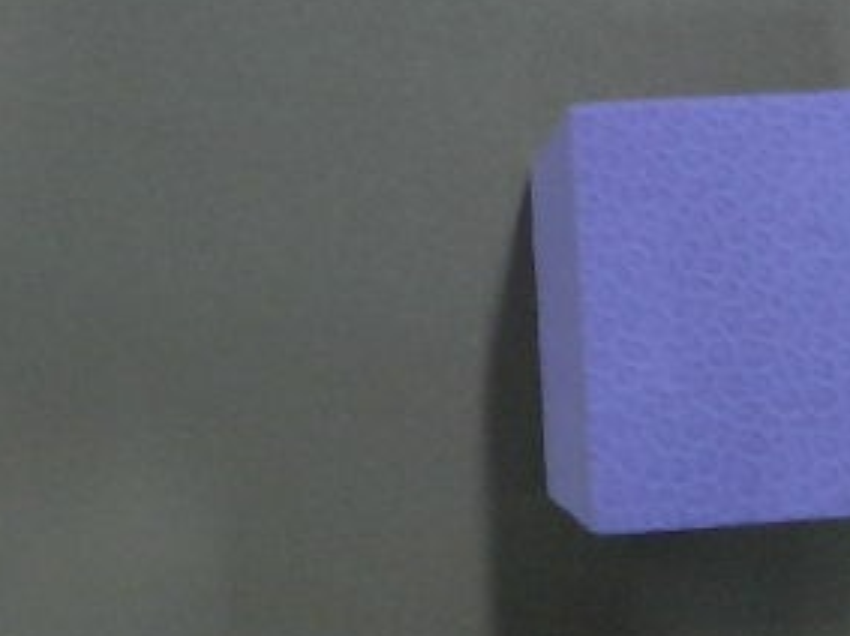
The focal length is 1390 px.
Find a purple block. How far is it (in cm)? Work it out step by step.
Pixel: (770, 265)
Endpoints: (760, 96), (788, 518)
Size in pixels = sqrt((788 - 760)**2 + (518 - 96)**2) = 423 px
Actual size ~ 5.9 cm
Distance from the camera = focal length * actual size / size in pixels = 1390 * 5.9 / 423 = 19.4 cm
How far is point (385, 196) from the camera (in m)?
0.254
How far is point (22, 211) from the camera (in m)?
0.250
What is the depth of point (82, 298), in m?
0.249
